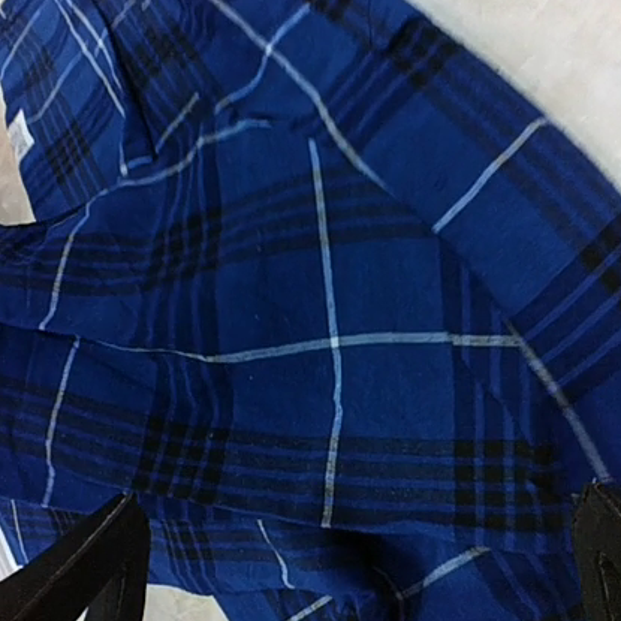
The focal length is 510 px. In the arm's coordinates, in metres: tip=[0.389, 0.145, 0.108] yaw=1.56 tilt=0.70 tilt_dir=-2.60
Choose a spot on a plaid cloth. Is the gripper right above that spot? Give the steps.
Plaid cloth: pixel (325, 304)
Spot straight below the gripper: (456, 448)
Gap right in the picture ≈ -0.049 m
Gap up in the picture ≈ 0.053 m
Picture right, in the arm's axes = (cos(yaw), sin(yaw)) = (cos(1.56), sin(1.56)) = (0.011, 1.000)
Picture up, in the arm's axes = (-sin(yaw), cos(yaw)) = (-1.000, 0.011)
Move = gap right × picture right + gap up × picture up = -0.049 × (0.011, 1.000) + 0.053 × (-1.000, 0.011) = (-0.054, -0.048) m
Goal = tip + move = (0.389, 0.145) + (-0.054, -0.048) = (0.335, 0.097) m
Length of the move = √((-0.054)² + (-0.048)²) = 0.072 m
Lined up (within 0.02 m)? 0.072 ≥ 0.02, so no
